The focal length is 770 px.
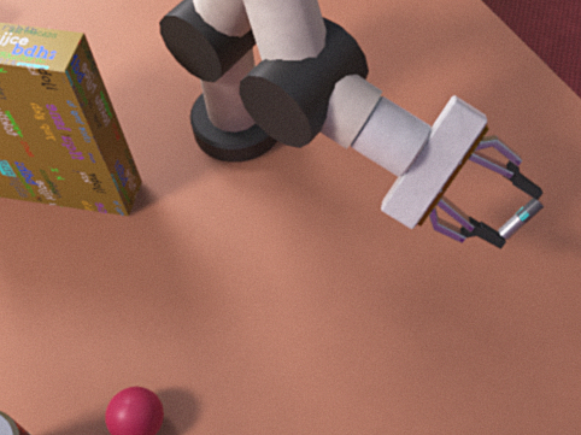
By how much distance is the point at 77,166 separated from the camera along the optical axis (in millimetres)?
875

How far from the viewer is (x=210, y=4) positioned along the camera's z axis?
777 mm

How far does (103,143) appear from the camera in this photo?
0.843 meters

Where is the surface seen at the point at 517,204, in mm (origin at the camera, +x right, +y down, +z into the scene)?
(277, -16, 922)

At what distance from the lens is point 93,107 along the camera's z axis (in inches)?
31.78

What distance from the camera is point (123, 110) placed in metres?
1.042

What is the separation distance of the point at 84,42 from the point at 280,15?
0.673 feet

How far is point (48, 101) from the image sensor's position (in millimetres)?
782

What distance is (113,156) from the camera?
0.876 metres

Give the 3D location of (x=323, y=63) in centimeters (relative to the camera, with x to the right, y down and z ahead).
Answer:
(3.1, -14.5, 71.8)

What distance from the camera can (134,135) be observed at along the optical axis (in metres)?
1.017
